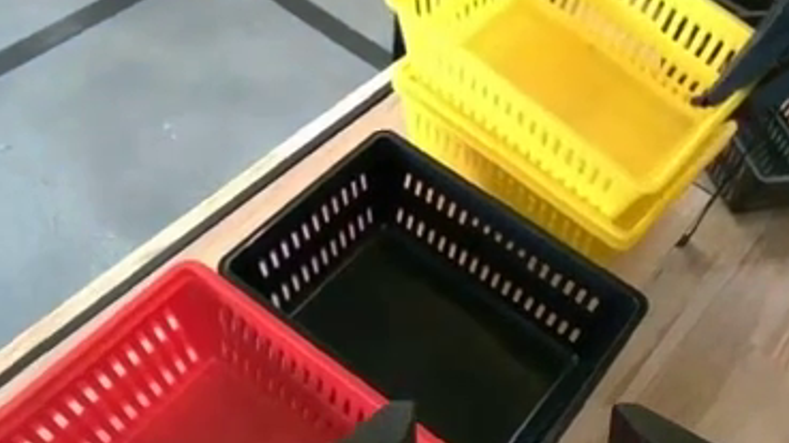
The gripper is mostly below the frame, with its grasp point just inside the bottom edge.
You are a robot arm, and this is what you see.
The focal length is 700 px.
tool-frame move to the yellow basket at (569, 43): right by 65 mm, up by 70 mm, forward by 439 mm
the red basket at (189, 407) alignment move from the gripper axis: left by 147 mm, down by 104 mm
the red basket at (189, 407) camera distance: 343 mm
